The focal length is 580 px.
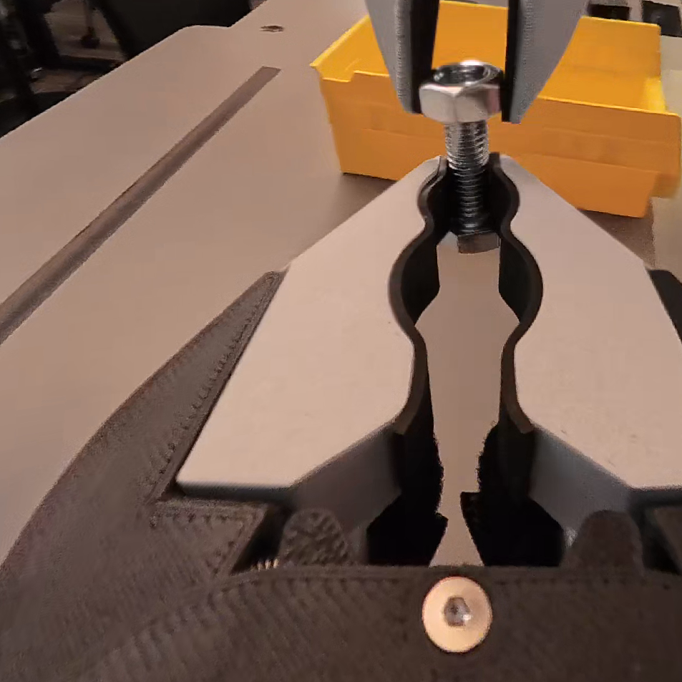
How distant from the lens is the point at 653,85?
485mm

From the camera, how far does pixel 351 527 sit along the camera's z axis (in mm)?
81

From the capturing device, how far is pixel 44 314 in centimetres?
41.6

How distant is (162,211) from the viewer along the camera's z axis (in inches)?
19.06

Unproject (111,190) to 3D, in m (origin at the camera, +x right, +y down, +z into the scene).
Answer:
(-0.180, -0.131, 0.509)

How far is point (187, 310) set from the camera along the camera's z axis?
0.40m

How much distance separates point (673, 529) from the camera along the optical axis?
0.06 meters

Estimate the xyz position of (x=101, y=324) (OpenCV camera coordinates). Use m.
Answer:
(-0.140, -0.019, 0.404)

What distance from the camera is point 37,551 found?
74 millimetres

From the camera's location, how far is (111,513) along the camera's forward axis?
7.5 centimetres

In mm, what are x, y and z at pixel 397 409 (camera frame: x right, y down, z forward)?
(8, 8, 77)

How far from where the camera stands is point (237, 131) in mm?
568
